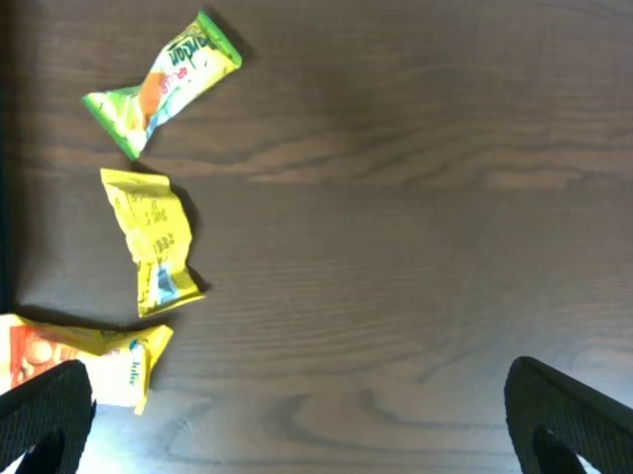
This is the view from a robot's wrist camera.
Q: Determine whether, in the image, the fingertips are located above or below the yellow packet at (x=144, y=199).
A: Below.
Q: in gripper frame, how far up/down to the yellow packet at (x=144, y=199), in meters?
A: Down: 0.036 meters.
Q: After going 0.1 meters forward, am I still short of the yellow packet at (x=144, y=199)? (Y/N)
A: Y.
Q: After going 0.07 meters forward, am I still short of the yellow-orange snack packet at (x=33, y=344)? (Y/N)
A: Y.
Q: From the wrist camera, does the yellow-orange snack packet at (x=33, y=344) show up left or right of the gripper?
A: Left.
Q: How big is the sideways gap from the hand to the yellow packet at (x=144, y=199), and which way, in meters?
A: Left: 0.110 meters.
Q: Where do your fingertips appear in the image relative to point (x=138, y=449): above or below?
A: Above.
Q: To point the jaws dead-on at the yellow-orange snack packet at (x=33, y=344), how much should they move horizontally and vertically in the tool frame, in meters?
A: Left: 0.177 meters; down: 0.117 meters.
